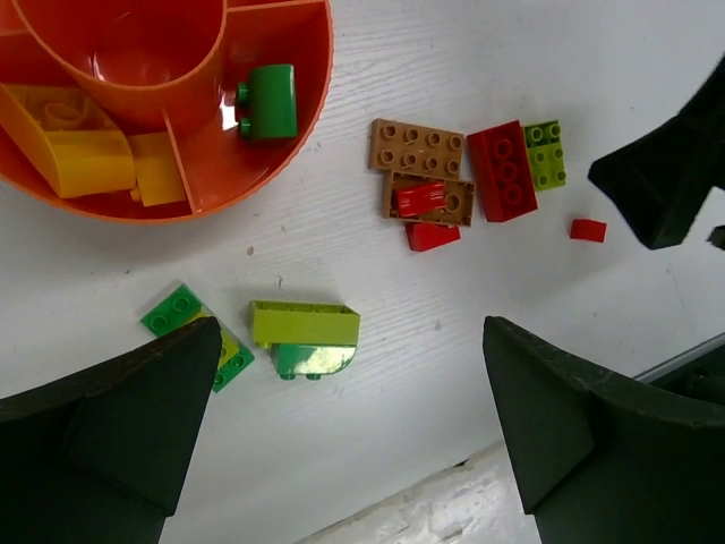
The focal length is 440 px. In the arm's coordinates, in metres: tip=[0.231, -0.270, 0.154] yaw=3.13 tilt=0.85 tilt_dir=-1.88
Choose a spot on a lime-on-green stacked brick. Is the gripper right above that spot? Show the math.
Lime-on-green stacked brick: at (304, 338)
Going straight down, the gripper lands at: (285, 284)
Error right in the image ≈ 0.005 m
Error up in the image ≈ -0.029 m
Image right, in the arm's axes = (cos(yaw), sin(yaw)) = (cos(3.13), sin(3.13)) = (-1.000, 0.012)
Image up, in the arm's axes = (-sin(yaw), cos(yaw)) = (-0.012, -1.000)
Move = error right × image right + error up × image up = 0.005 × (-1.000, 0.012) + (-0.029) × (-0.012, -1.000) = (-0.005, 0.029) m
Target = tip + move = (0.231, -0.270) + (-0.005, 0.029) = (0.226, -0.241) m
Length of the move = √((-0.005)² + 0.029²) = 0.029 m
Lined up (within 0.02 m)? 0.029 ≥ 0.02, so no
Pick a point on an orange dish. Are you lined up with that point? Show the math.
Orange dish: at (320, 79)
Going straight down, the gripper lands at: (285, 284)
Error right in the image ≈ 0.003 m
Error up in the image ≈ 0.097 m
Image right, in the arm's axes = (cos(yaw), sin(yaw)) = (cos(3.13), sin(3.13)) = (-1.000, 0.012)
Image up, in the arm's axes = (-sin(yaw), cos(yaw)) = (-0.012, -1.000)
Move = error right × image right + error up × image up = 0.003 × (-1.000, 0.012) + 0.097 × (-0.012, -1.000) = (-0.004, -0.097) m
Target = tip + move = (0.231, -0.270) + (-0.004, -0.097) = (0.227, -0.367) m
Length of the move = √((-0.004)² + (-0.097)²) = 0.097 m
Lined up (within 0.02 m)? 0.097 ≥ 0.02, so no
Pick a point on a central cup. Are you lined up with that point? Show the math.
Central cup: at (126, 51)
Going straight down, the gripper lands at: (285, 284)
Error right in the image ≈ -0.082 m
Error up in the image ≈ 0.124 m
Image right, in the arm's axes = (cos(yaw), sin(yaw)) = (cos(3.13), sin(3.13)) = (-1.000, 0.012)
Image up, in the arm's axes = (-sin(yaw), cos(yaw)) = (-0.012, -1.000)
Move = error right × image right + error up × image up = -0.082 × (-1.000, 0.012) + 0.124 × (-0.012, -1.000) = (0.081, -0.125) m
Target = tip + move = (0.231, -0.270) + (0.081, -0.125) = (0.312, -0.395) m
Length of the move = √(0.081² + (-0.125)²) = 0.149 m
Lined up (within 0.02 m)? 0.149 ≥ 0.02, so no
